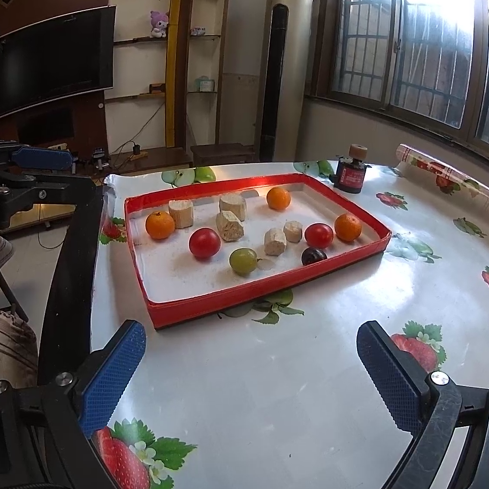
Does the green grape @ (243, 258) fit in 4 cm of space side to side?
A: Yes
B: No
A

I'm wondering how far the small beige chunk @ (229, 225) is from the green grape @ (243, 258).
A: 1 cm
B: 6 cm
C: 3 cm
B

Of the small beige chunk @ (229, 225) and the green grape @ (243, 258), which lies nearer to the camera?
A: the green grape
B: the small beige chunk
A

